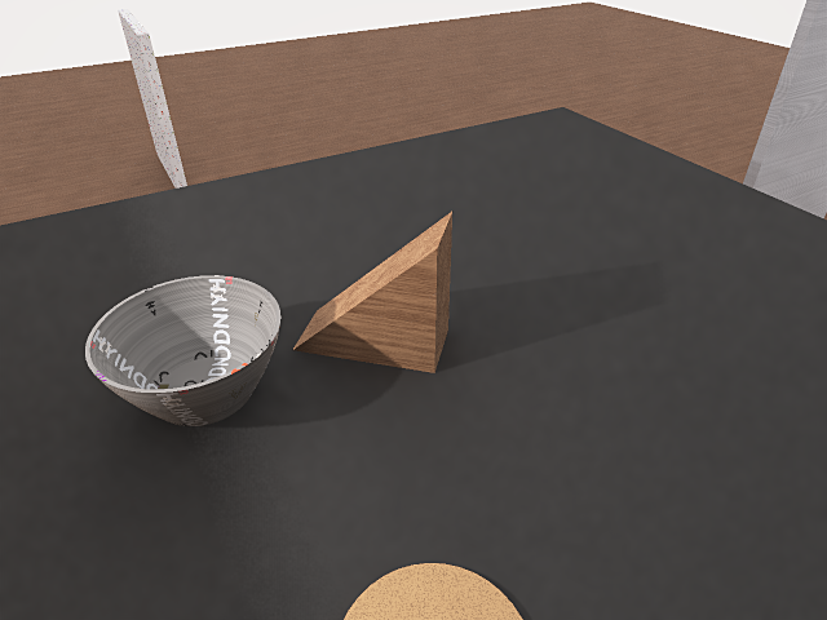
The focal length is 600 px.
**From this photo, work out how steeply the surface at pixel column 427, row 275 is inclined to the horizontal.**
Approximately 90 degrees.

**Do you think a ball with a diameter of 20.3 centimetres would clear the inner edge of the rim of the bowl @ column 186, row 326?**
No.

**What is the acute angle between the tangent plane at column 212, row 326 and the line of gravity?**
Approximately 28 degrees.

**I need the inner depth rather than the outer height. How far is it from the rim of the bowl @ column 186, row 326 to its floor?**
Approximately 5.8 centimetres.

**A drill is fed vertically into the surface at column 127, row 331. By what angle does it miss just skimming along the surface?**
Approximately 22 degrees.

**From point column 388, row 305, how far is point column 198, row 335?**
Approximately 15.9 centimetres.

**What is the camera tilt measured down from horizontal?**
Approximately 37 degrees.

